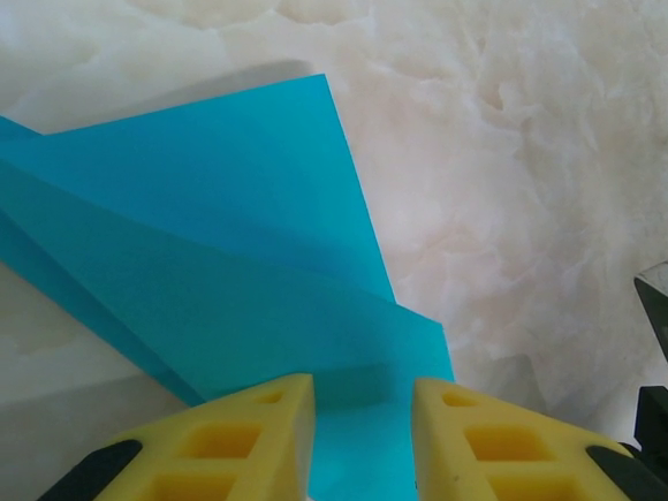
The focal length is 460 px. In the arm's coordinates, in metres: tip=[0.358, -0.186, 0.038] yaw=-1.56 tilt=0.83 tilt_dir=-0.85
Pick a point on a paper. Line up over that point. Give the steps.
Paper: pixel (200, 230)
Going straight down, the gripper lands at: (344, 389)
Gap right in the image ≈ -0.030 m
Gap up in the image ≈ 0.034 m
Image right, in the arm's axes = (cos(yaw), sin(yaw)) = (cos(-1.56), sin(-1.56)) = (0.011, -1.000)
Image up, in the arm's axes = (-sin(yaw), cos(yaw)) = (1.000, 0.011)
Move = gap right × image right + gap up × image up = -0.030 × (0.011, -1.000) + 0.034 × (1.000, 0.011) = (0.034, 0.030) m
New position = tip + move = (0.358, -0.186) + (0.034, 0.030) = (0.392, -0.156) m
Length of the move = √(0.034² + 0.030²) = 0.045 m
Lined up before the move (within 0.02 m)? 0.045 ≥ 0.02, so no
